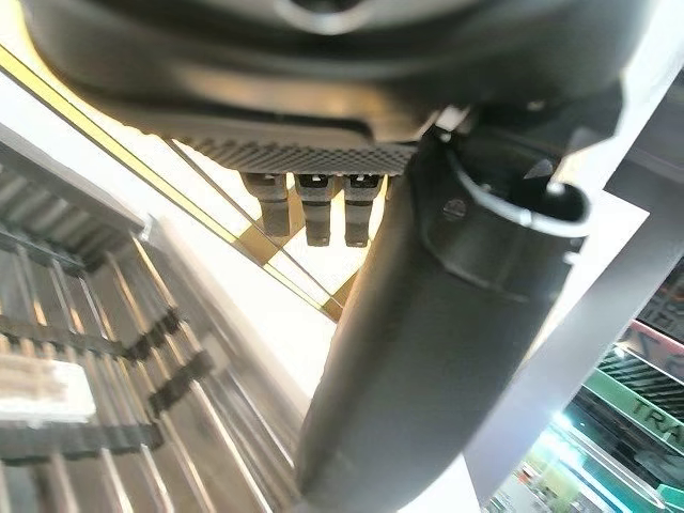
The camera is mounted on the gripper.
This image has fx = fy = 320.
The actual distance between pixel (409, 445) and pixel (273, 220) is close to 4 inches.
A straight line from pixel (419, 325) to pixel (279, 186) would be 3 inches long.
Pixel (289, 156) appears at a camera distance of 3 inches.
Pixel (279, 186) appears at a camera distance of 5 inches.
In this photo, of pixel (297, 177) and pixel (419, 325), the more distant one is pixel (297, 177).
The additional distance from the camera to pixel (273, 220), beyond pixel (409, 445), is 3 inches.
